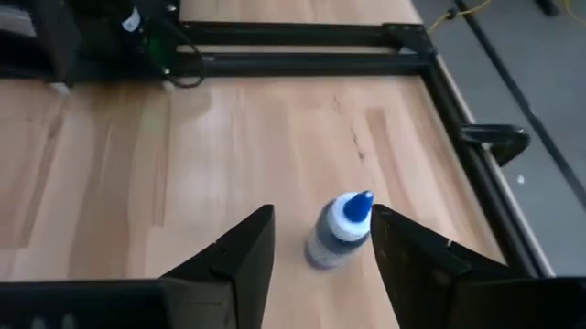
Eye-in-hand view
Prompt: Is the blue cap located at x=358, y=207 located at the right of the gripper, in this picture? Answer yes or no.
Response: yes

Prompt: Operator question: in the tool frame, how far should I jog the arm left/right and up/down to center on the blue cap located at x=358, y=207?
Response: 2.4 cm right; 2.6 cm down

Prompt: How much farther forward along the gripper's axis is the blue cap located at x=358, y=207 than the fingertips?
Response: 5.4 cm

